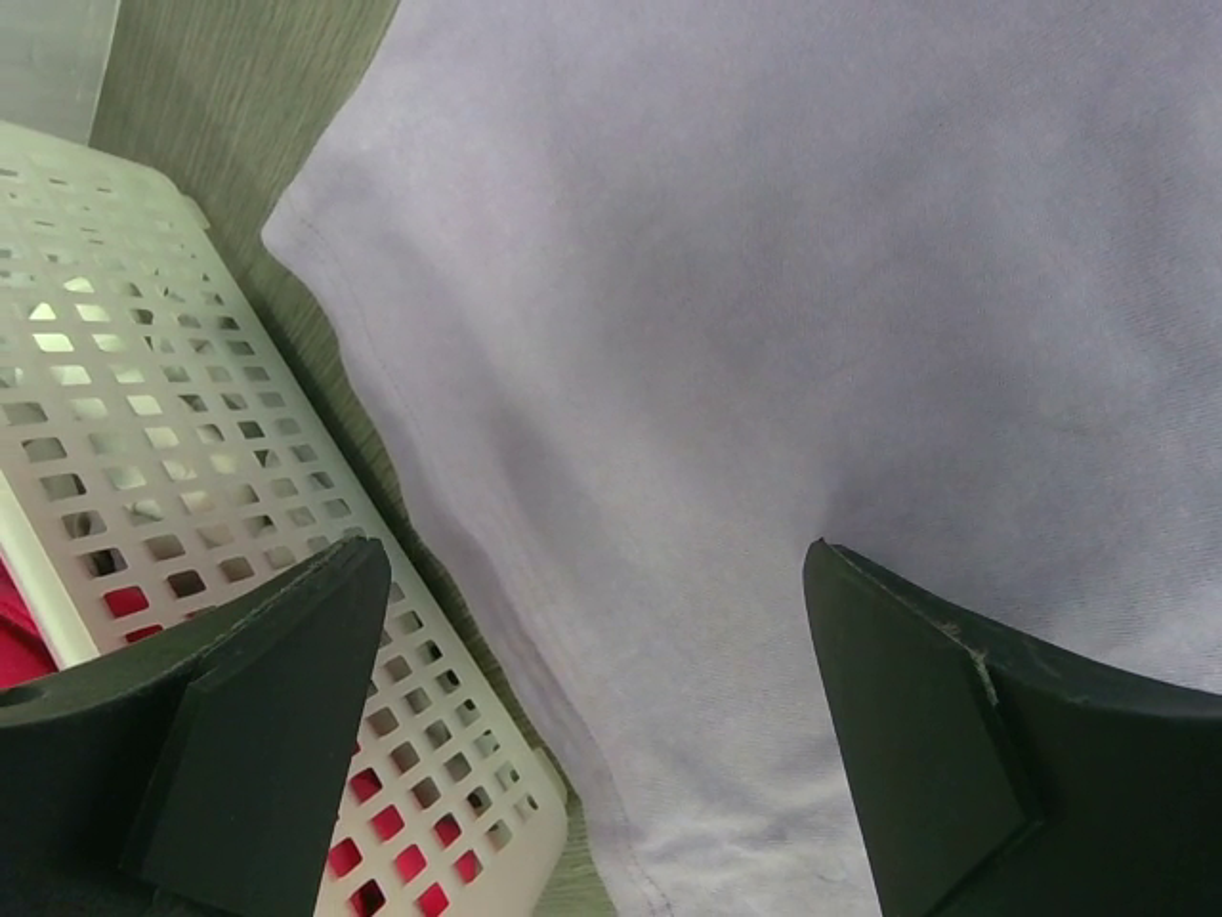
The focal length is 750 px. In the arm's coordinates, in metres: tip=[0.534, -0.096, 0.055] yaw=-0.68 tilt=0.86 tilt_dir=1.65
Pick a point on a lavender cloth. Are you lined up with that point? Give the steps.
Lavender cloth: pixel (697, 287)
Going straight down, the gripper lands at: (691, 506)
Gap right in the picture ≈ 0.002 m
Gap up in the picture ≈ 0.050 m
Picture right, in the arm's axes = (cos(yaw), sin(yaw)) = (cos(-0.68), sin(-0.68)) = (0.778, -0.629)
Picture up, in the arm's axes = (-sin(yaw), cos(yaw)) = (0.629, 0.778)
Move = gap right × picture right + gap up × picture up = 0.002 × (0.778, -0.629) + 0.050 × (0.629, 0.778) = (0.033, 0.038) m
Target = tip + move = (0.534, -0.096) + (0.033, 0.038) = (0.567, -0.058) m
Length of the move = √(0.033² + 0.038²) = 0.050 m
Lined up (within 0.02 m)? 0.050 ≥ 0.02, so no
